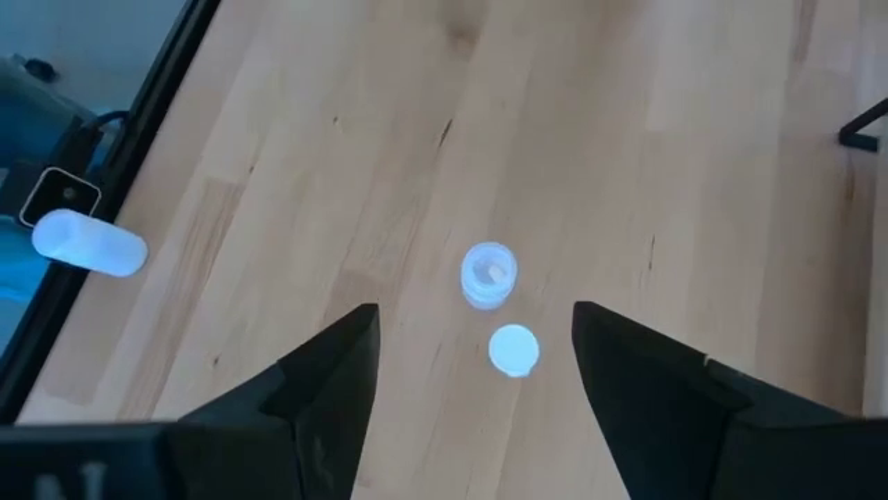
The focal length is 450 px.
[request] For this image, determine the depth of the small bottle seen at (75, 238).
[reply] That's 11.2 in.
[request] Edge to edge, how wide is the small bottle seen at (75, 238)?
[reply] It measures about 1.3 in.
